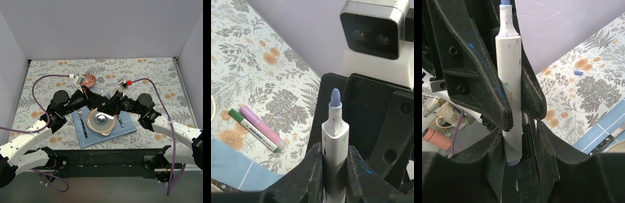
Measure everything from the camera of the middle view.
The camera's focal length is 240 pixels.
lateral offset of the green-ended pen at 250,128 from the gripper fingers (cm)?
17.1cm left
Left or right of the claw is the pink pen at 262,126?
Left
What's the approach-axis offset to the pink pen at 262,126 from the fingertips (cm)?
Around 21.9cm
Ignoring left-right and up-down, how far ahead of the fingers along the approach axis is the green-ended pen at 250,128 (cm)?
Around 20.9cm
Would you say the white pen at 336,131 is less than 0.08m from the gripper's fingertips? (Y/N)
Y
